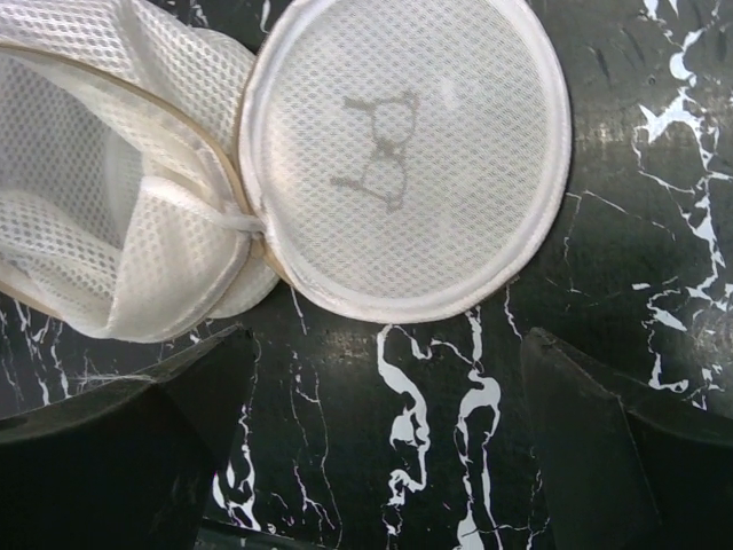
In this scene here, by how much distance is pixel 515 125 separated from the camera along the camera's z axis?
203mm

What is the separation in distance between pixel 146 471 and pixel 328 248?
0.167 meters

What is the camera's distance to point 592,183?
0.193m

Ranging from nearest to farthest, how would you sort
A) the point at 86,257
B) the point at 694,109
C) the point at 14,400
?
the point at 694,109
the point at 86,257
the point at 14,400

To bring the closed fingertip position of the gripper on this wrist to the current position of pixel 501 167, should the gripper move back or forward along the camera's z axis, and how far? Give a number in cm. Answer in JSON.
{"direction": "forward", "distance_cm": 5.9}

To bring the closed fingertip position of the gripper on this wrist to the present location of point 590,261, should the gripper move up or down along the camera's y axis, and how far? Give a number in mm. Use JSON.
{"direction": "up", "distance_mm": 25}

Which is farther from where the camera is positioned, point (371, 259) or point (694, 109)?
point (371, 259)

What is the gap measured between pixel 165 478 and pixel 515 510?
0.185 meters

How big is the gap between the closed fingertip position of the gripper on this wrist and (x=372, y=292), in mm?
92

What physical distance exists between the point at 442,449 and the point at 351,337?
0.074 metres

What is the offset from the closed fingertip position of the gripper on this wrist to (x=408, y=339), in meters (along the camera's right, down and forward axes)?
(0.016, 0.013, 0.098)

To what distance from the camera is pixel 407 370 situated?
0.819ft

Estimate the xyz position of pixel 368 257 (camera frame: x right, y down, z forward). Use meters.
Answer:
(0.002, -0.009, 0.244)

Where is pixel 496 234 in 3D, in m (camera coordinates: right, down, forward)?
(0.057, -0.018, 0.212)

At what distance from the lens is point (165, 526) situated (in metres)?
0.097

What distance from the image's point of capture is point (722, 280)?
0.568ft

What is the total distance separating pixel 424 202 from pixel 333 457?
15.3 cm

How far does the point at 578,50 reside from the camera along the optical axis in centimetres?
19.0

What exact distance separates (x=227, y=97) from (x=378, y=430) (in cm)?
18.7

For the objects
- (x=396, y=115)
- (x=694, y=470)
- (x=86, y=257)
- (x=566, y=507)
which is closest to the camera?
(x=694, y=470)

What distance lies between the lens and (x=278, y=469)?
0.306 meters

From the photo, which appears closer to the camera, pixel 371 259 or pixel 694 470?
pixel 694 470

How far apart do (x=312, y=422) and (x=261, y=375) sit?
0.043 meters

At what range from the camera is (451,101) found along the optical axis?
0.717ft

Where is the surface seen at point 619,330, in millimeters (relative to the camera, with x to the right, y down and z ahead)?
(104, 23, 194)

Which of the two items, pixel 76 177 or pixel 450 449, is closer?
pixel 450 449

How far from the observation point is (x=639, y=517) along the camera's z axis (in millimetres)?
70
